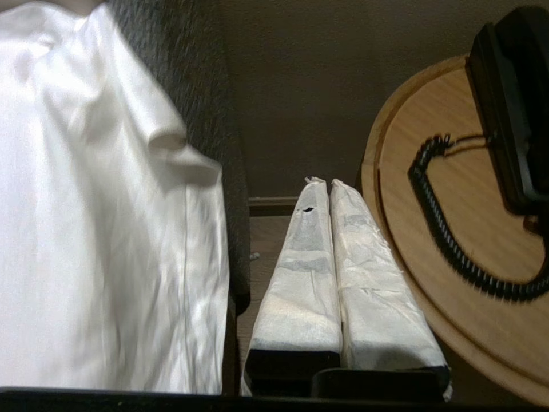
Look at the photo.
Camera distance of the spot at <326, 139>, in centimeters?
75.6 cm.
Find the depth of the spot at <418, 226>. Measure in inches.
I'd say 13.0 in.
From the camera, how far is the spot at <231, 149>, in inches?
17.9 in, roughly.
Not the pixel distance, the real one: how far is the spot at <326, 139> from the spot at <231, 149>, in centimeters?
34.8 cm or so.
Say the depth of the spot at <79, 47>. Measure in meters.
Depth: 0.273 m.
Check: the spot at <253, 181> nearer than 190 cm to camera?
Yes.
